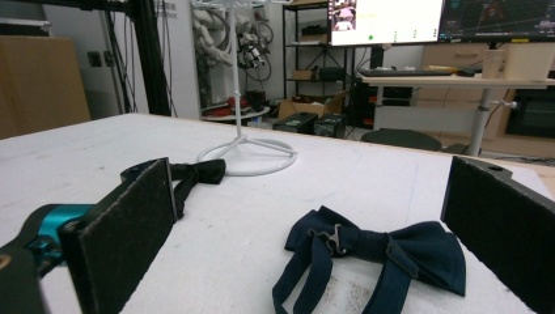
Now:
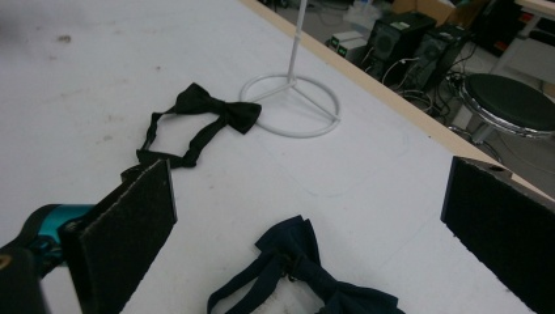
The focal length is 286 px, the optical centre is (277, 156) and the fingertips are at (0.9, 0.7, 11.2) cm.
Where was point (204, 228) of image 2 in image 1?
[223, 256]
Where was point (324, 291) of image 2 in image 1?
[378, 246]
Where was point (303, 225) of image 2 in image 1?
[321, 213]
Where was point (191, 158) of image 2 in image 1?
[178, 208]
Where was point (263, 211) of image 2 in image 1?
[275, 224]
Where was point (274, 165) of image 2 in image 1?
[261, 194]
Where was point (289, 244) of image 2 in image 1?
[320, 227]
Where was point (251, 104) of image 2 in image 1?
[214, 160]
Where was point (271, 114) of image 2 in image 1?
[235, 167]
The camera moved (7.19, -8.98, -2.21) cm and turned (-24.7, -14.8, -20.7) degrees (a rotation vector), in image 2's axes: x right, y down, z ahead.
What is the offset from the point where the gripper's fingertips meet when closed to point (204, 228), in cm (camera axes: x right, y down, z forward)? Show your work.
In image 1: (223, 256)
Lens distortion: small
With the camera's turn undone = (223, 256) rotated by (24.7, 14.8, 20.7) degrees = (290, 119)
Shift in y = 119 - 228 = -109 px
Pixels from centre = 119 - 156 = -37 px
Depth = (focal length · move down - pixels from centre · move ahead) / shift = (286 · (-8.98) - (-37) · (-2.21)) / (-109) = (-2568.28 - 81.77) / (-109) = -2650.05 / (-109) = 24.3 cm
Right of the camera = (x - centre x) · depth / focal length = (204 - 277) · 24.3 / 286 = -6.2 cm
Down from the camera = (y - centre y) · depth / focal length = (228 - 156) · 24.3 / 286 = 6.1 cm
From the fingertips = (right, down, depth) - fingertips = (-6.2, 6.1, 24.3) - (0.9, 0.7, 11.2) = (-7.1, 5.4, 13.1) cm
If I closed now, would that point be between the fingertips? no
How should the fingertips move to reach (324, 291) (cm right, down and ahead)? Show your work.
In image 1: (378, 246)
Lens distortion: small
With the camera's turn undone = (378, 246) rotated by (24.7, 14.8, 20.7) degrees = (440, 170)
Shift in y = 170 - 291 = -121 px
Pixels from centre = 170 - 156 = 14 px
Depth = (focal length · move down - pixels from centre · move ahead) / shift = (286 · (-8.98) - 14 · (-2.21)) / (-121) = (-2568.28 - (-30.94)) / (-121) = -2537.34 / (-121) = 21.0 cm
Right of the camera = (x - centre x) · depth / focal length = (324 - 277) · 21.0 / 286 = 3.5 cm
Down from the camera = (y - centre y) · depth / focal length = (291 - 156) · 21.0 / 286 = 9.9 cm
From the fingertips = (right, down, depth) - fingertips = (3.5, 9.9, 21.0) - (0.9, 0.7, 11.2) = (2.6, 9.2, 9.8) cm
If I closed now, would that point be between the fingertips? no
